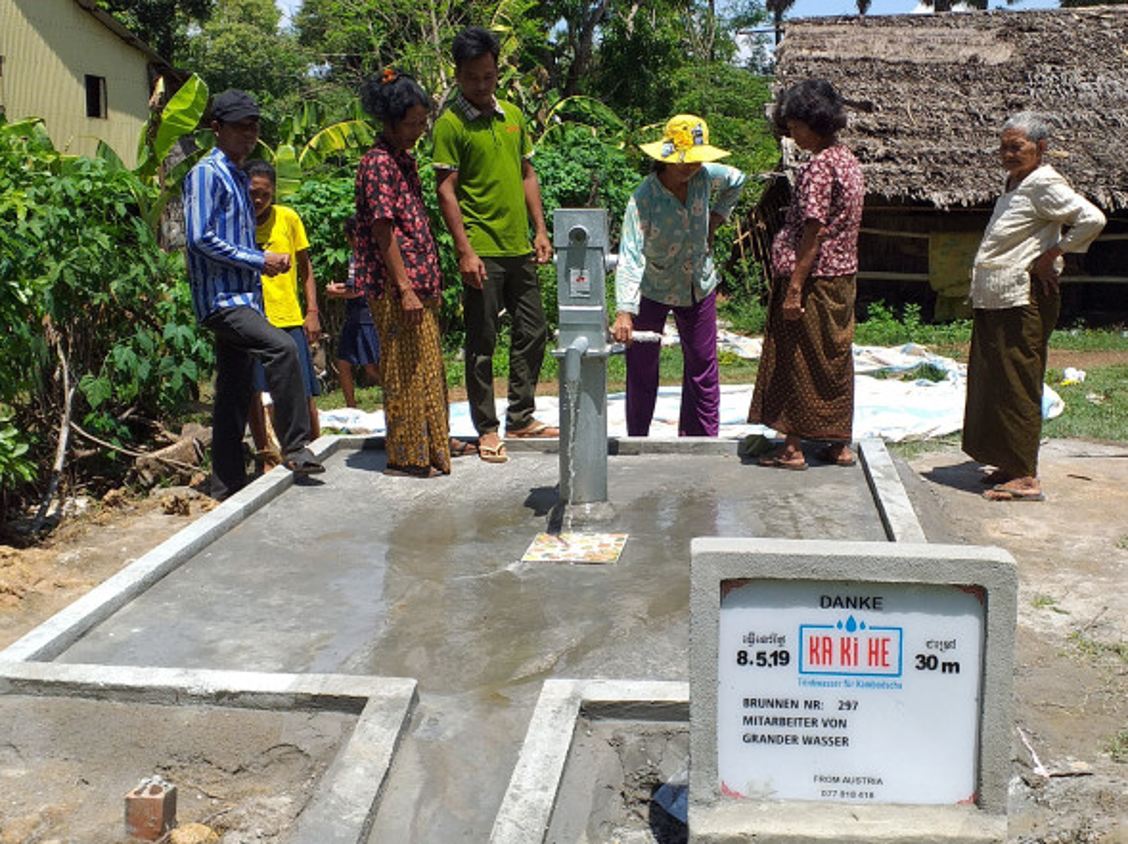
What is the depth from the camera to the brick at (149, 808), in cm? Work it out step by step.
Opposite edges: (155, 774), (155, 842)
True size parallel to the image plane ≈ 15.9 cm
Size in the image = 842 - 774 = 68 px
Focal length ≈ 1320 px
Distance from the camera = focal length × true size / size in the image = 1320 × 15.9 / 68 = 308.6 cm
